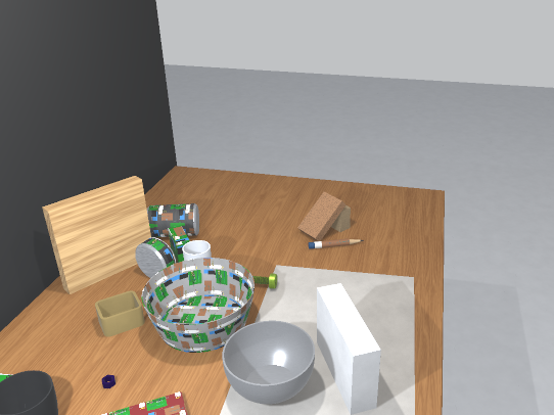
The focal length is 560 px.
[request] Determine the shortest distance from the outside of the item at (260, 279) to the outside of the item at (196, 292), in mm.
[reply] 42
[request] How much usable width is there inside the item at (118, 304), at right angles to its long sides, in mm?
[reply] 51
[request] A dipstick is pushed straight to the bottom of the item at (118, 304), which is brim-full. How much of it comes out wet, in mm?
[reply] 35
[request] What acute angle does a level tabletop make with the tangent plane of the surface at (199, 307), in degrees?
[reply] 0
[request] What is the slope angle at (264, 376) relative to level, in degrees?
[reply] 0
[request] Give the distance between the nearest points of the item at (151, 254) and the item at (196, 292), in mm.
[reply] 53
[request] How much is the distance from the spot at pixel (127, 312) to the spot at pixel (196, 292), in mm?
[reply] 142
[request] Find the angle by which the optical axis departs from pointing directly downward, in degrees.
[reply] 62
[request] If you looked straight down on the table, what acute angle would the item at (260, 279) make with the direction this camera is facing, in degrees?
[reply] 78
